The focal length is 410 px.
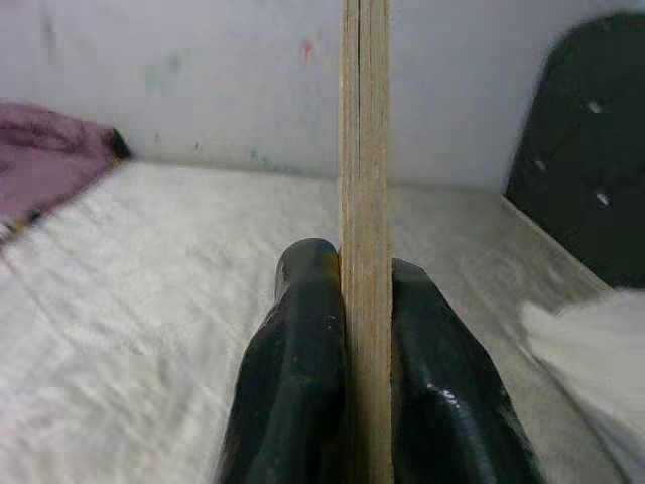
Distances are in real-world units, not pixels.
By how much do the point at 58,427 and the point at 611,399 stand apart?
0.69 metres

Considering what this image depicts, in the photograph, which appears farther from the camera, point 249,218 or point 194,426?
point 249,218

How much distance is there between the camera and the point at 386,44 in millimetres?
85

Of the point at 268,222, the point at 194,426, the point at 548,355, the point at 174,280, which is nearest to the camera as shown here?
the point at 194,426

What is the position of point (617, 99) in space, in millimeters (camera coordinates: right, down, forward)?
(662, -315, 922)

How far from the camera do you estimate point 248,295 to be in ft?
2.45

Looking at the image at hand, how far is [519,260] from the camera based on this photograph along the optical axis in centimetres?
97.7

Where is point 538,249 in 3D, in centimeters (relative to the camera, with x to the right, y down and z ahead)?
(54.7, 2.7, 104.1)

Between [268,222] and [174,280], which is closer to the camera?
[174,280]

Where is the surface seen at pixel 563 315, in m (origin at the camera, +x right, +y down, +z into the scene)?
(0.393, 0.125, 0.668)

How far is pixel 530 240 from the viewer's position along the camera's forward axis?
107.9 cm

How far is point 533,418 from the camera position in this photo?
572 millimetres

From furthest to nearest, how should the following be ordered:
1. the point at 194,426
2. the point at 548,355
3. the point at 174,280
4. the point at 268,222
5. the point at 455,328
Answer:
the point at 268,222 → the point at 174,280 → the point at 548,355 → the point at 194,426 → the point at 455,328

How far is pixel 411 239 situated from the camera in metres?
1.01

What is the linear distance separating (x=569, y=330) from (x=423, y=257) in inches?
14.11

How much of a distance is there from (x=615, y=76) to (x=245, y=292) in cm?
95.3

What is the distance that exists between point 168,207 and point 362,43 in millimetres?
1030

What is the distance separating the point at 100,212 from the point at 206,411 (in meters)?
0.66

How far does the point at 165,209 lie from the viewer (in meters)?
1.02

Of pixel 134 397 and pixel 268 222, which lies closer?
pixel 134 397

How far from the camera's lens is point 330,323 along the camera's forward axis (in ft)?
0.21

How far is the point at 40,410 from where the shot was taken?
19.95 inches

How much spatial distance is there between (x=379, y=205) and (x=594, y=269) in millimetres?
1076
